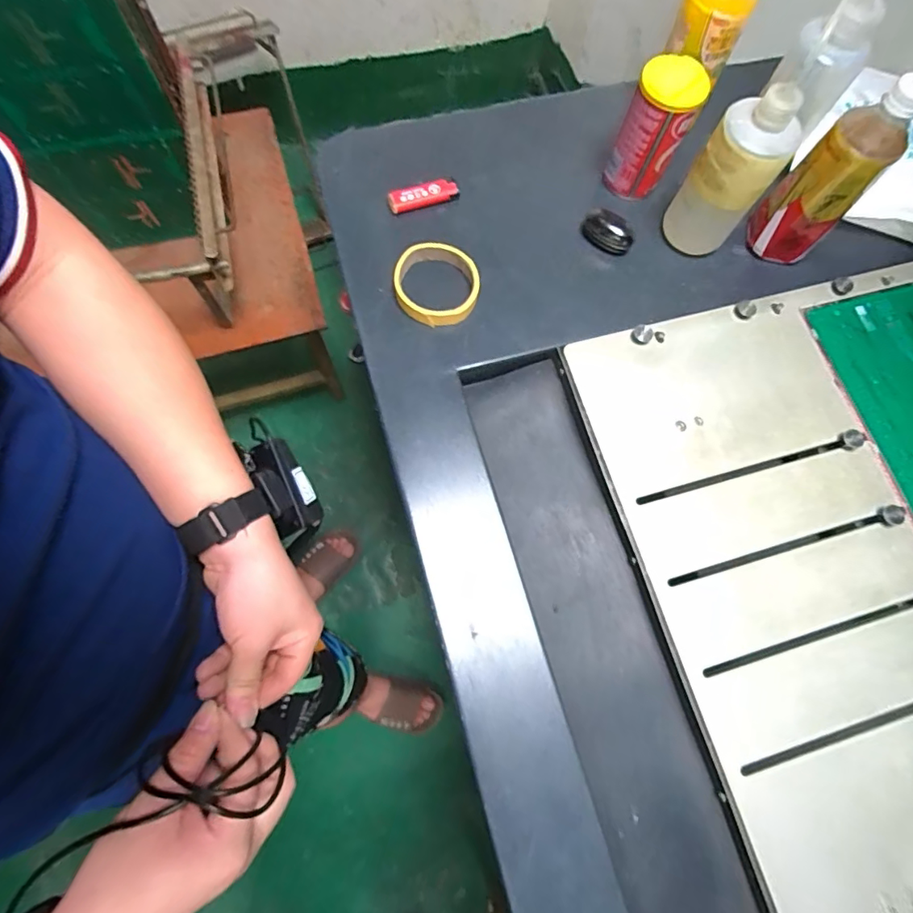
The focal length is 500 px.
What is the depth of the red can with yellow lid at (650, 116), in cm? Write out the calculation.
Endpoints: (687, 55), (624, 198)
True size ≈ 16.7 cm
Size in the image = √((687 - 624)² + (198 - 55)²) = 156 px
Depth = focal length × true size / size in the image = 500 × 16.7 / 156 = 53.5 cm
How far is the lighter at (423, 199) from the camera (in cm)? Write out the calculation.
Endpoints: (387, 204), (458, 187)
True size ≈ 8.2 cm
Size in the image = √((458 - 387)² + (204 - 187)²) = 73 px
Depth = focal length × true size / size in the image = 500 × 8.2 / 73 = 56.2 cm
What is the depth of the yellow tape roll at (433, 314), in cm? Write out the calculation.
Endpoints: (392, 284), (480, 284)
True size ≈ 9.4 cm
Size in the image = 480 - 392 = 88 px
Depth = focal length × true size / size in the image = 500 × 9.4 / 88 = 53.4 cm
